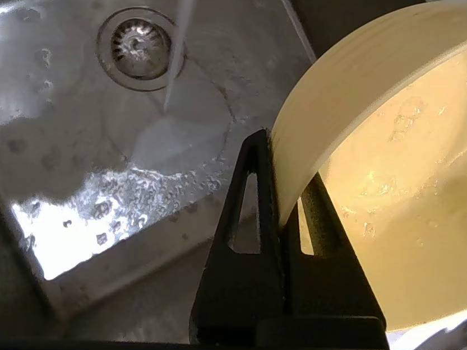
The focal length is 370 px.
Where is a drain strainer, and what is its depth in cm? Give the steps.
Position in the image: (136, 30)
Endpoints: (128, 88), (140, 7)
Apparent span = sqrt((140 - 128)**2 + (88 - 7)**2) = 82 px
Physical span ~ 11.6 cm
Depth = focal length * physical span / apparent span = 370 * 11.6 / 82 = 52.3 cm
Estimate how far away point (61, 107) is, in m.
0.462
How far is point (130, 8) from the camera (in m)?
0.499
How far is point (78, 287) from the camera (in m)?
0.440
